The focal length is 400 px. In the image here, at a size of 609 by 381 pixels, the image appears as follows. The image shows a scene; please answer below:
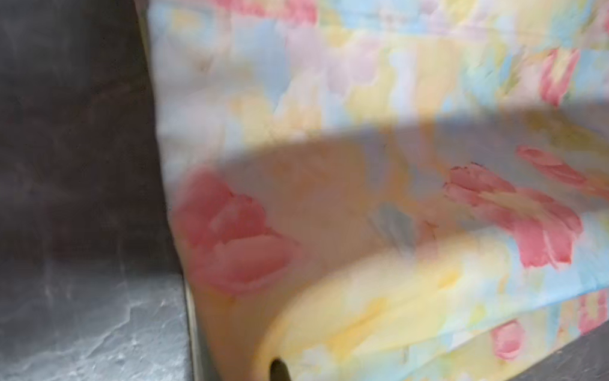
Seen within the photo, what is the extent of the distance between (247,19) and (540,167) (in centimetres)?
14.4

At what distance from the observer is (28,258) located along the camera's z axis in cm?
11.2

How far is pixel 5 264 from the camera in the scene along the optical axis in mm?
109

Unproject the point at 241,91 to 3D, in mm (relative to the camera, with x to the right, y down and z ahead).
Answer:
(-21, -30, 128)

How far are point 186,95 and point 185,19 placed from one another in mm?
21

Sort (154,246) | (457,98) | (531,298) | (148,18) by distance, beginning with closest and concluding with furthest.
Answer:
(148,18) < (154,246) < (531,298) < (457,98)

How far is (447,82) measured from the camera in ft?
0.586

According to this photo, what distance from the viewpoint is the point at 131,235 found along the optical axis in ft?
0.424

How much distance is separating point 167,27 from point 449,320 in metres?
0.123

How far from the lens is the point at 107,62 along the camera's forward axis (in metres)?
0.118

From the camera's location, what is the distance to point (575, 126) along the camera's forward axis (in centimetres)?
23.4

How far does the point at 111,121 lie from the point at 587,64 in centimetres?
26.3

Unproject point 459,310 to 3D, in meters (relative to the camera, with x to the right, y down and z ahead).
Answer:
(0.048, 0.035, 0.140)

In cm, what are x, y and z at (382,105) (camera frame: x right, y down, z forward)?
(2.9, -3.1, 15.8)

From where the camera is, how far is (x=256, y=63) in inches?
5.02

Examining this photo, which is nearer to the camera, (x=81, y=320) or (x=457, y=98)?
(x=81, y=320)

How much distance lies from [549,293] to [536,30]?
121 millimetres

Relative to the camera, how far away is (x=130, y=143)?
0.410 feet

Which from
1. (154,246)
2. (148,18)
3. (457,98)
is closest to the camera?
(148,18)

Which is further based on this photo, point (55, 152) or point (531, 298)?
point (531, 298)

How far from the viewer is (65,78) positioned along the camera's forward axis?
113 millimetres

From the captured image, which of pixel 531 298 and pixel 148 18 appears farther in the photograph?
pixel 531 298

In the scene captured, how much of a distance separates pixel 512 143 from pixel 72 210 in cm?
18.5
